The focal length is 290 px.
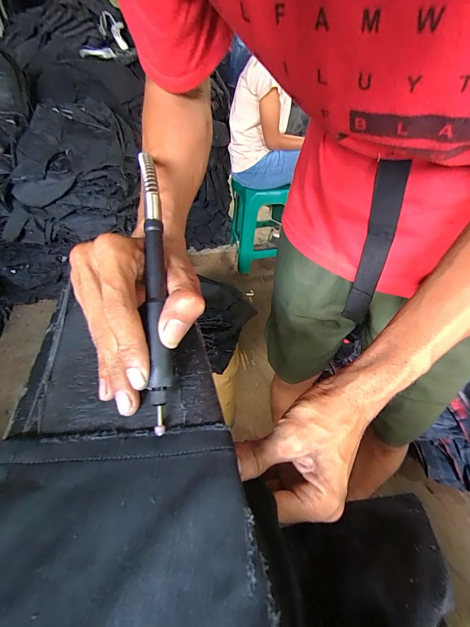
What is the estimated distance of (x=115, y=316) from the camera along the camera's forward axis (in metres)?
0.176

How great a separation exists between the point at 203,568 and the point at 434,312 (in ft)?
0.731

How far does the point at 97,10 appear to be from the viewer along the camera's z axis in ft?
5.671

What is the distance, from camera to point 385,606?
0.159 m

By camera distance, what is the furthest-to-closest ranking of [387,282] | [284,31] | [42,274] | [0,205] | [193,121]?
[42,274]
[0,205]
[387,282]
[193,121]
[284,31]

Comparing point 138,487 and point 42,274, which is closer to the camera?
point 138,487

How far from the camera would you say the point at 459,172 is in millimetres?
294

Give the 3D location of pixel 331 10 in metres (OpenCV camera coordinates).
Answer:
(0.055, -0.173, 0.167)

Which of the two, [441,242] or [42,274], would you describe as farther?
[42,274]

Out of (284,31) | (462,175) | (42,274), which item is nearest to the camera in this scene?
(284,31)

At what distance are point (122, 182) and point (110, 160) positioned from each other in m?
0.082

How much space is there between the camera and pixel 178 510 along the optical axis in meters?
0.154

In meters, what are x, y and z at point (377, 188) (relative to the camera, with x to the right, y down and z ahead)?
(0.163, -0.144, 0.337)

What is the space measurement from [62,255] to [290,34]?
1.350 m

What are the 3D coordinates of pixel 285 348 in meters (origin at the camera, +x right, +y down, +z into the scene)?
(0.101, 0.070, 0.582)

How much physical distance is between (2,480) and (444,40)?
34.4 centimetres

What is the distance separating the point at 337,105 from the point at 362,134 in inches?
1.19

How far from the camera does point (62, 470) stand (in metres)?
0.174

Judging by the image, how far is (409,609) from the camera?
0.155 metres

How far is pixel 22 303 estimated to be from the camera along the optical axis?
1487 millimetres

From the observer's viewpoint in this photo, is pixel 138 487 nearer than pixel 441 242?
Yes

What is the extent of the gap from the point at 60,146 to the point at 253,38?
1.230 meters

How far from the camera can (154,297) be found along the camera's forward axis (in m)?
0.202
